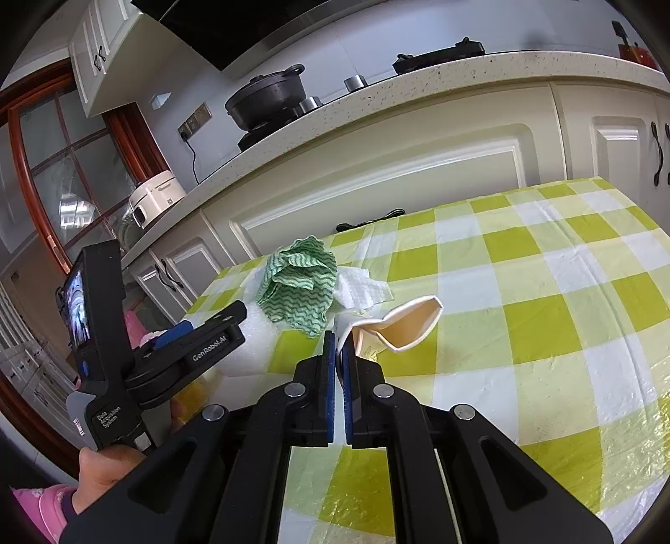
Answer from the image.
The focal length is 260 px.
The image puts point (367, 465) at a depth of 12.9 cm.
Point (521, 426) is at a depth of 10.2 cm.
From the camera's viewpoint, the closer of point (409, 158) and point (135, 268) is point (409, 158).
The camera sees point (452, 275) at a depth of 23.3 cm.
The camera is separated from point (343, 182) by 41.2 cm.
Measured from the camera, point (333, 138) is 35.9 cm away.
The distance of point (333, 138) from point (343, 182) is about 7.9 cm.
